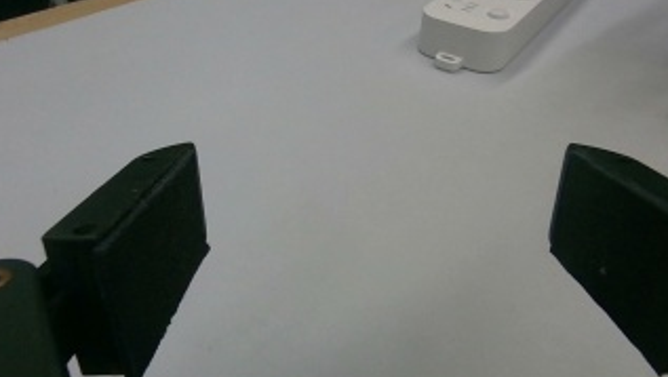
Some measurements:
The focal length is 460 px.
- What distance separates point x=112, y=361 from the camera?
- 7.7 cm
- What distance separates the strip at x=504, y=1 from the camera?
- 34.2 cm
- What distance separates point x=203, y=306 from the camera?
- 20.0 cm
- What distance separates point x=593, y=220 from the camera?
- 9.1 cm
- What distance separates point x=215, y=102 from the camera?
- 31.8 cm
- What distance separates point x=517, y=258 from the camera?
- 20.9 cm
